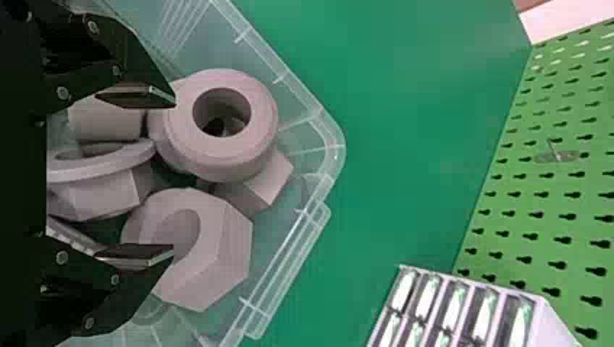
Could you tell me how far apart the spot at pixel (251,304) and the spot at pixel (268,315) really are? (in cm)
About 2 cm apart.
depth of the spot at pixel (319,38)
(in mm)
Around 501 mm.
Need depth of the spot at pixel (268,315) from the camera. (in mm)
Its depth is about 267 mm.
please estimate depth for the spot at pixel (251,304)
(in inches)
10 in, roughly.
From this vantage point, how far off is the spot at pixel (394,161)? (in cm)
The depth is 57 cm.
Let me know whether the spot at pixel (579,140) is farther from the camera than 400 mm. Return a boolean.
True
